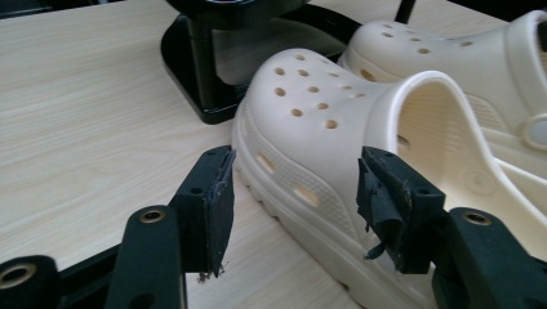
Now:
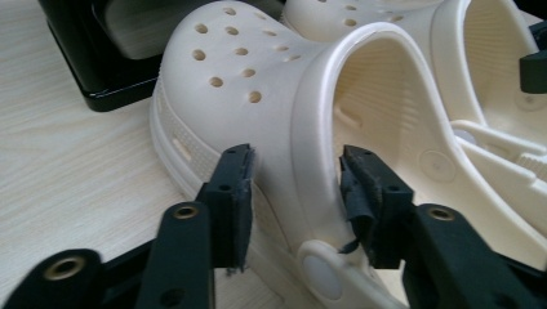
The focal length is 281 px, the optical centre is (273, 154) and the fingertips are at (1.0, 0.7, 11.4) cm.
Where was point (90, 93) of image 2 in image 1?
[205, 109]
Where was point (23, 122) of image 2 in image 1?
[158, 131]
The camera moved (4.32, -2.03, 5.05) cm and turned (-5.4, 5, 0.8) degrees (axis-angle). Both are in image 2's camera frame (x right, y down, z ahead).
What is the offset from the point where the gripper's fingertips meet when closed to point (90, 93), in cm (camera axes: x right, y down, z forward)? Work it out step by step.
In image 1: (205, 109)
Lens distortion: small
With the camera's turn undone = (205, 109) rotated by (5.4, -5, -0.8) degrees = (176, 81)
Disparity in x = 176 - 90 = 86 px
Pixels from centre = 176 - 273 = -97 px
Depth = (focal length * move right - pixels from centre * move ahead) / disparity = (281 * 4.32 - (-97) * 5.05) / 86 = (1213.92 - (-489.85)) / 86 = 1703.77 / 86 = 19.8 cm
Right of the camera = (x - centre x) * depth / focal length = (90 - 273) * 19.8 / 281 = -12.9 cm
Down from the camera = (y - centre y) * depth / focal length = (93 - 154) * 19.8 / 281 = -4.3 cm
From the fingertips = (right, down, depth) - fingertips = (-12.9, -4.3, 19.8) - (1.0, 0.7, 11.4) = (-13.9, -5.0, 8.4) cm
Would the fingertips close on that exact spot? no
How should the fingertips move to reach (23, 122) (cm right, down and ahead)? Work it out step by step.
In image 1: (158, 131)
Lens distortion: small
With the camera's turn undone = (158, 131) rotated by (5.4, -5, -0.8) degrees = (126, 104)
Disparity in x = 126 - 23 = 103 px
Pixels from centre = 126 - 273 = -147 px
Depth = (focal length * move right - pixels from centre * move ahead) / disparity = (281 * 4.32 - (-147) * 5.05) / 103 = (1213.92 - (-742.35)) / 103 = 1956.27 / 103 = 19.0 cm
Right of the camera ≈ -17.1 cm
Down from the camera ≈ -2.2 cm
From the fingertips = (right, down, depth) - fingertips = (-17.1, -2.2, 19.0) - (1.0, 0.7, 11.4) = (-18.1, -2.9, 7.6) cm
Would the fingertips close on that exact spot? no
